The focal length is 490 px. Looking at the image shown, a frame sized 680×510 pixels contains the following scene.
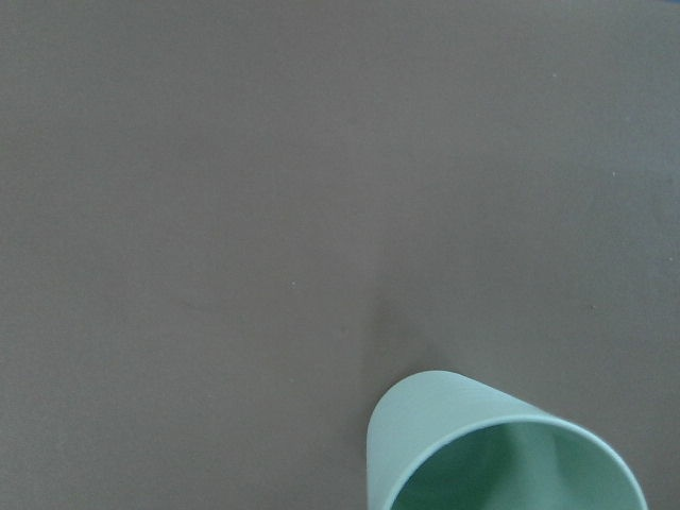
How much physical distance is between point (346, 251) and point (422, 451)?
0.093 m

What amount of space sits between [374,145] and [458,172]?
38 millimetres

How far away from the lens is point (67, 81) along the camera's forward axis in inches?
7.72

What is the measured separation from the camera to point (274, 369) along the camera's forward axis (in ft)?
0.679

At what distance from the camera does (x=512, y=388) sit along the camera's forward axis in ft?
0.707

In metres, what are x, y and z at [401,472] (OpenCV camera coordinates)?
(0.017, 0.060, 0.136)

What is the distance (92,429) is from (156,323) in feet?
0.167

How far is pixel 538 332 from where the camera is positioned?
0.707 ft

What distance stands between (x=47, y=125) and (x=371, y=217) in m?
0.135

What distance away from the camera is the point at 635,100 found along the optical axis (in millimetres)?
215

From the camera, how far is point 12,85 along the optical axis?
0.195 meters

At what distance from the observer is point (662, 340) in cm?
22.0

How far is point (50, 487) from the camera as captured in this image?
20.2cm

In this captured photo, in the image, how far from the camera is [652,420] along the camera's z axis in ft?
0.724

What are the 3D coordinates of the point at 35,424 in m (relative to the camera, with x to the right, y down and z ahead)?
(-0.124, 0.068, 0.201)

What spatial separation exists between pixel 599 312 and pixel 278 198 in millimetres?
149

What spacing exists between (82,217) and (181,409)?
0.088 meters

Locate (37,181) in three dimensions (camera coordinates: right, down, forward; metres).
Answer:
(-0.121, -0.030, 0.197)
